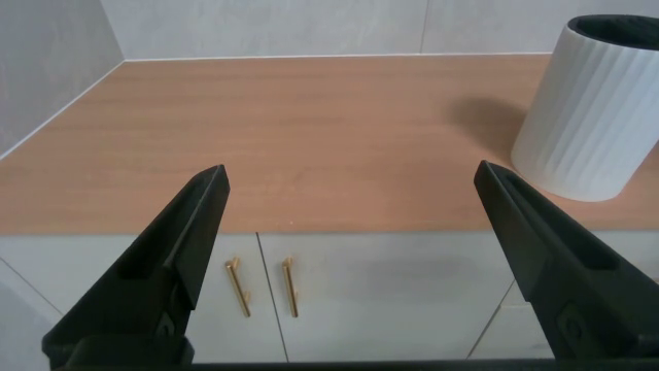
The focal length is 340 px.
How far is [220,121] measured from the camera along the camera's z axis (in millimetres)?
619

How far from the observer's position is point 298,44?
0.853 m

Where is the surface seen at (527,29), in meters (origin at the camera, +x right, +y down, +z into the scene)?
(0.505, -0.411, 0.841)

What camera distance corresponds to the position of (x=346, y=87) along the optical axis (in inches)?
28.57

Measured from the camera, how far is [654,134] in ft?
1.276

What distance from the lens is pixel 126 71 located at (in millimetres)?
808

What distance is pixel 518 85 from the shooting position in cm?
72.8

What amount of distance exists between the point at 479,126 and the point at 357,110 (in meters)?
0.220

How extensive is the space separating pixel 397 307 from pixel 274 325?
0.784 feet

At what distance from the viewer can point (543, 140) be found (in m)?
0.442

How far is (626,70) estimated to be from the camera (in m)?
0.347

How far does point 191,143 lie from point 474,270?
0.505 metres

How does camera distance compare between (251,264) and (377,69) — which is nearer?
(251,264)

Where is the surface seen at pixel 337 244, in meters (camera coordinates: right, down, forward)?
(0.013, 0.073, 0.470)

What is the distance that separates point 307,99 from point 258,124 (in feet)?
0.419

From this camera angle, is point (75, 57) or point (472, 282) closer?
point (472, 282)

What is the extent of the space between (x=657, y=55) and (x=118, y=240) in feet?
2.092

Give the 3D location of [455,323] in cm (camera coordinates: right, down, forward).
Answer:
(25.5, 26.1, 66.9)

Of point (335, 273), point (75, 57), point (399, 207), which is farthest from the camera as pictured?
point (75, 57)

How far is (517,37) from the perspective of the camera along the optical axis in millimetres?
854

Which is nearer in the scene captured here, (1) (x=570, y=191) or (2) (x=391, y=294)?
(1) (x=570, y=191)

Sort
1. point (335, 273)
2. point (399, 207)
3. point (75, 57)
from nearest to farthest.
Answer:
1. point (399, 207)
2. point (335, 273)
3. point (75, 57)

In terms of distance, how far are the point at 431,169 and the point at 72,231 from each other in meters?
0.491
